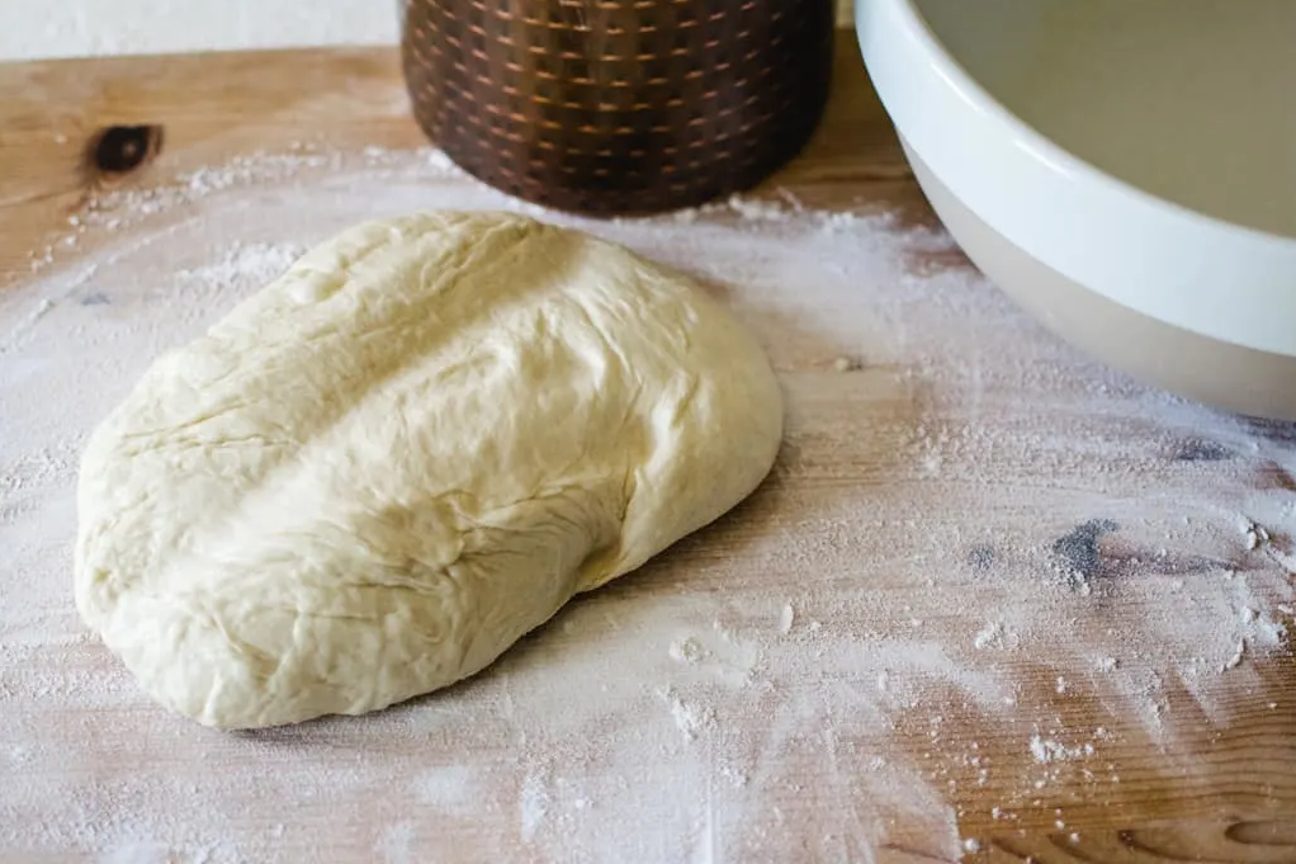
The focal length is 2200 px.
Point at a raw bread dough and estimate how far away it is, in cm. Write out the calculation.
Pixel: (411, 462)
Edge pixels: (83, 596), (739, 329)
Size in the image = sqrt((739 - 83)^2 + (596 - 329)^2) = 708 px
Real size: about 23.0 cm
Distance = focal length * real size / size in the image = 2200 * 23.0 / 708 = 71.5 cm
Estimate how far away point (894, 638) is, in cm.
72.7
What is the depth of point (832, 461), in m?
0.772
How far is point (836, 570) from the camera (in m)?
0.742
